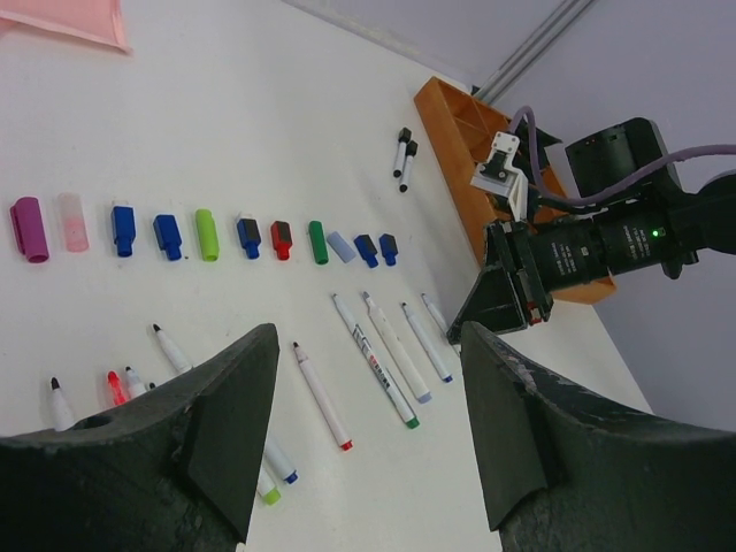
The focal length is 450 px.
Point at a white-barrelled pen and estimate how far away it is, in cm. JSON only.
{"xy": [412, 376], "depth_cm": 39.1}
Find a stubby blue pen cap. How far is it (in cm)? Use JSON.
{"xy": [165, 223], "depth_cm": 31.9}
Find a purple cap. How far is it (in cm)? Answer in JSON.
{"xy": [27, 212], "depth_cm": 26.9}
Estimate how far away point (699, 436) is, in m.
0.044
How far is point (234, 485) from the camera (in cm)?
10.0
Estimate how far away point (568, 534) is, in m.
0.072
